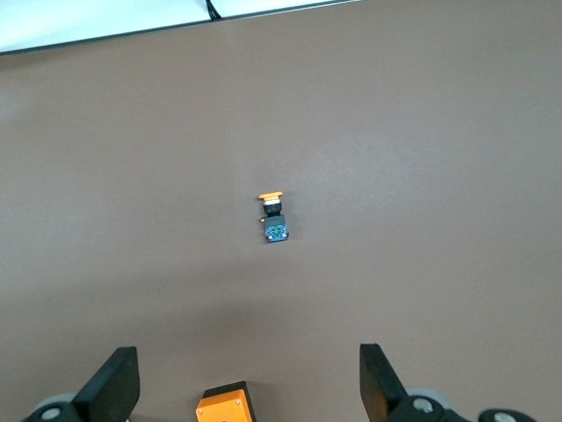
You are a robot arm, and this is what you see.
Q: Depth reading at the point at (518,106)? No need to be exact.
A: 61 cm
Q: What's the distance to the point at (139,152) from the camera position? No need to be exact.
A: 63 cm
Q: Does the point at (354,65) sit beyond the 85 cm mark from the camera?
A: no
Q: So is the point at (560,149) further from the camera than 100 cm, would you say?
A: no
Q: Quick sanity check: the point at (395,95) more than 100 cm out from the camera?
A: no
Q: How far from the camera would you say the point at (18,65) is? No need to be exact.
A: 64 cm
